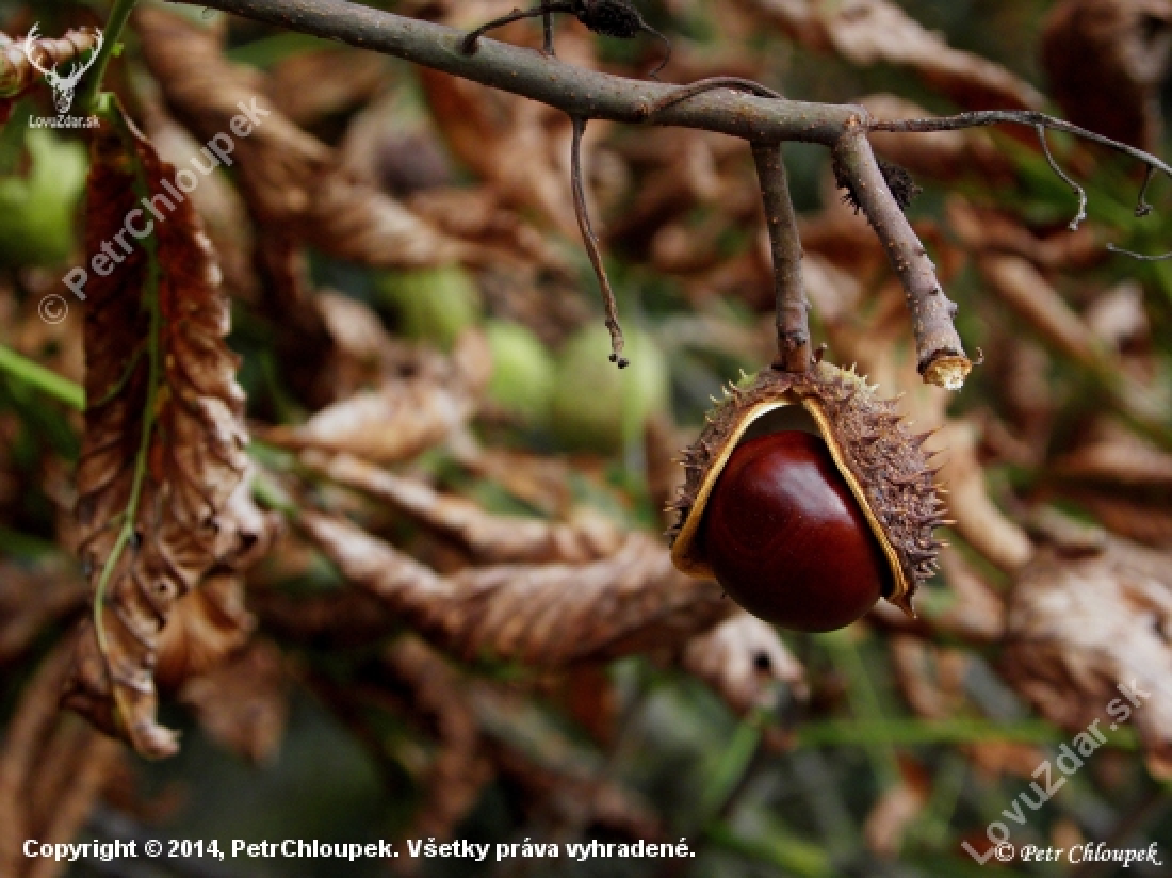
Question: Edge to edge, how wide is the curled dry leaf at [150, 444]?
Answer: About 0.036 meters.

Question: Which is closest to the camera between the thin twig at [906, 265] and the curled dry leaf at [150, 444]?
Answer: The thin twig.

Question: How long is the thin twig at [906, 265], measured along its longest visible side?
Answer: About 0.046 meters.

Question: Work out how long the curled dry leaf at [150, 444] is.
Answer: About 0.133 meters.

